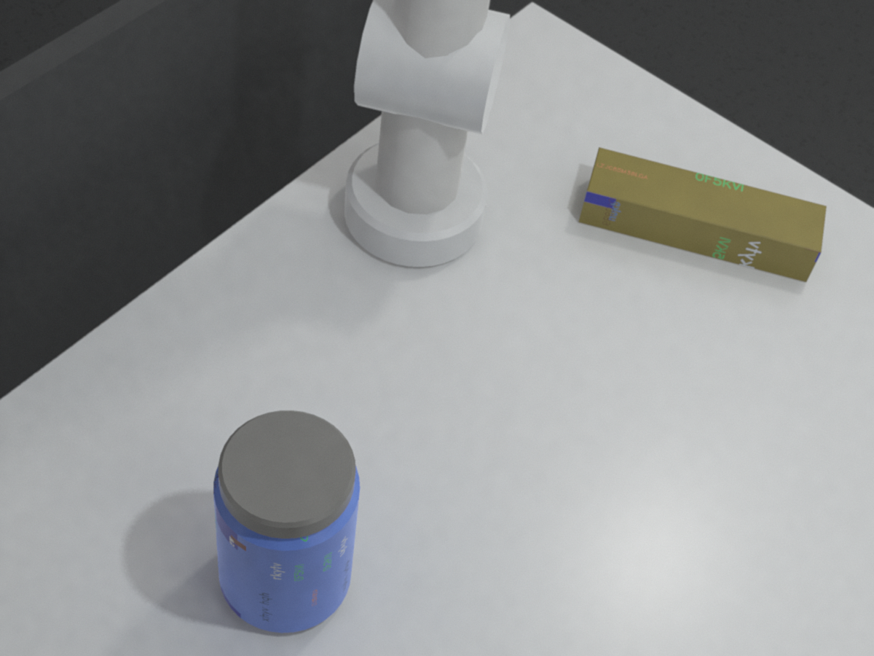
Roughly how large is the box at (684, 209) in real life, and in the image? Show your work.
Actual size ≈ 16.7 cm
Endpoints: (589, 184), (821, 245)
Apparent size = √((821 − 589)² + (245 − 184)²) = 240 px
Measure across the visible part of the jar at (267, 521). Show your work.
Actual size ≈ 7.2 cm
Endpoints: (215, 521), (356, 521)
Apparent size = 356 − 215 = 141 px
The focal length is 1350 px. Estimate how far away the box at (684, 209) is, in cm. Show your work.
Depth = focal length × actual size ÷ apparent size = 1350 × 16.7 ÷ 240 = 93.9 cm
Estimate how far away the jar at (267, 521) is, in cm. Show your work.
Depth = focal length × actual size ÷ apparent size = 1350 × 7.2 ÷ 141 = 68.9 cm
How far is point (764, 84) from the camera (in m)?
2.254
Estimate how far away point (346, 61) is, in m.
1.141
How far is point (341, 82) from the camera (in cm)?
115.5
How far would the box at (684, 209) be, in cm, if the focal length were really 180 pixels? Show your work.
Depth = focal length × actual size ÷ apparent size = 180 × 16.7 ÷ 240 = 12.5 cm
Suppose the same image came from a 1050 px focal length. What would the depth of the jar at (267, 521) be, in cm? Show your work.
Depth = focal length × actual size ÷ apparent size = 1050 × 7.2 ÷ 141 = 53.6 cm
